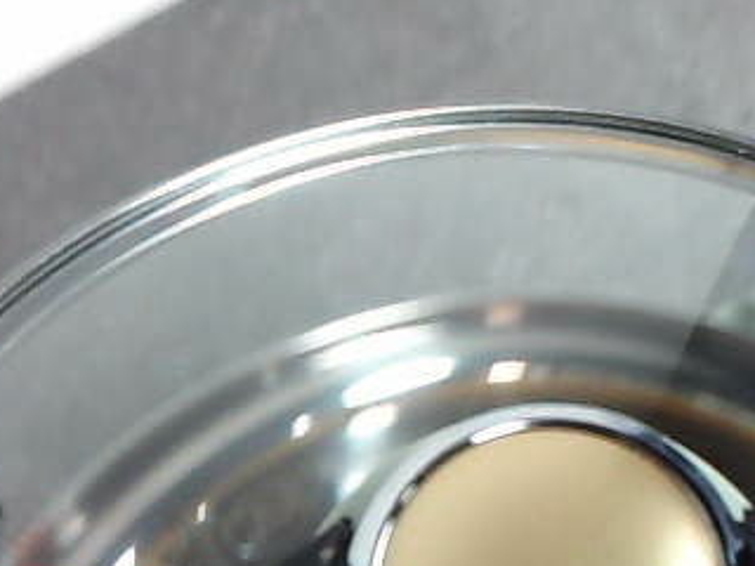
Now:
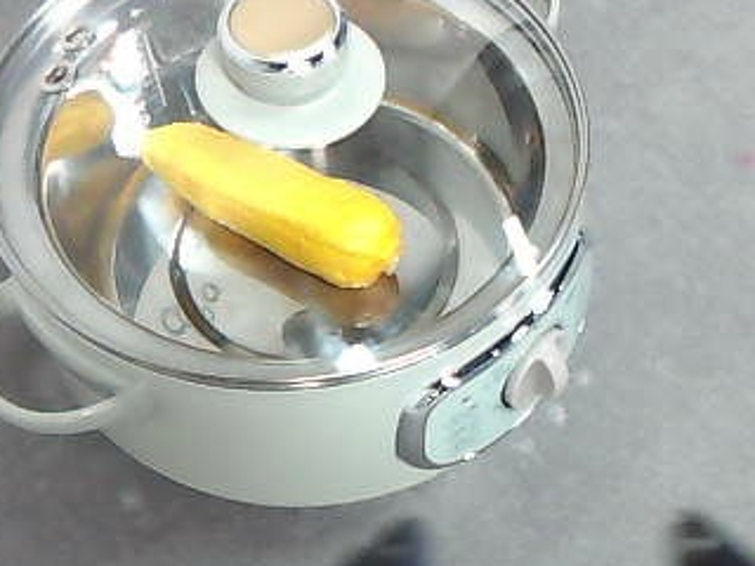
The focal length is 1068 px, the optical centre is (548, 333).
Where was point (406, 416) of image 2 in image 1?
out of view
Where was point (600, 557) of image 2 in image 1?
out of view
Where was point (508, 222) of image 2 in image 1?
out of view
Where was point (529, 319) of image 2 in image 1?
out of view
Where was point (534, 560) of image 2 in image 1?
out of view
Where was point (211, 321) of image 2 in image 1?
out of view
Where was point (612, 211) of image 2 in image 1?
out of view
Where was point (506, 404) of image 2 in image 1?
out of view
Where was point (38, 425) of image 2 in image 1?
out of view
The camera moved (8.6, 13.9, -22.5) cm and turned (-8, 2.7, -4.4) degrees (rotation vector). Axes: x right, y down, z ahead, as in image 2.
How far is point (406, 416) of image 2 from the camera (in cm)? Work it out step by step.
Same point in image 1: out of view, so can't triangulate
Estimated depth ~ 41.4 cm
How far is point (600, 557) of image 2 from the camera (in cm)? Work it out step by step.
Same point in image 1: out of view, so can't triangulate
Estimated depth ~ 49.9 cm
